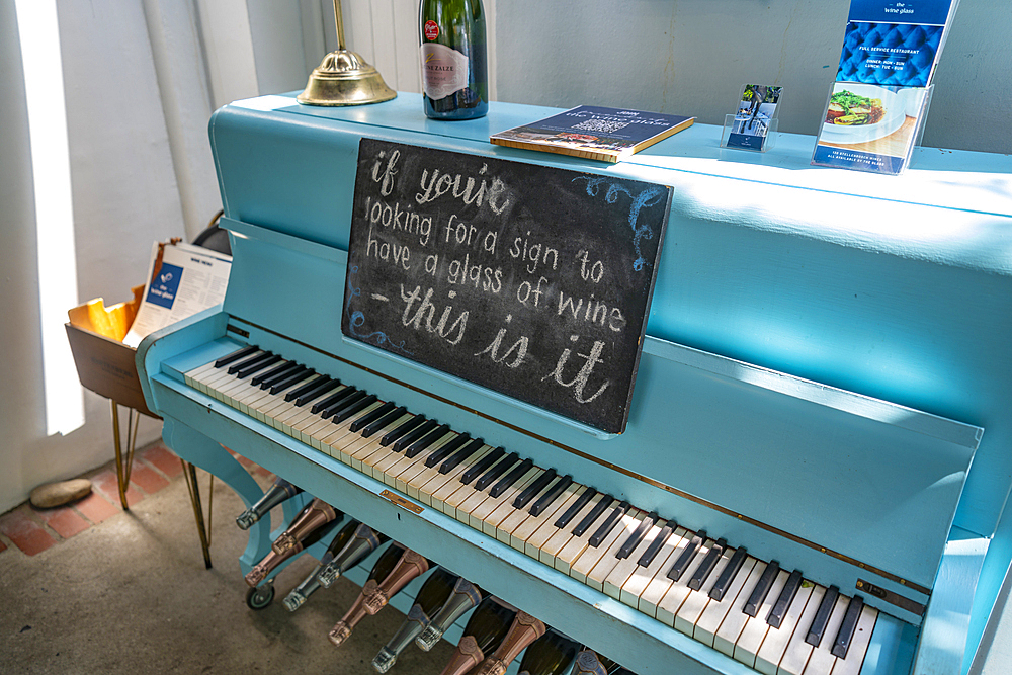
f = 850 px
[INFO] closer one (the book cover, the green wine bottle at (x=381, y=587)): book cover
[INFO] the brochure stand at (x=874, y=133) est. width (inches): 3.9
[INFO] direct distance the white piano key at (x=758, y=623)–the book cover at (x=594, y=132) (inches): 21.0
[INFO] the book cover real-world length (inches): 8.8
[INFO] grip width for the white piano key at (x=758, y=623) (inches): 0.8
[INFO] distance from the brochure stand at (x=874, y=133) to the green wine bottle at (x=381, y=587) (inches): 31.1
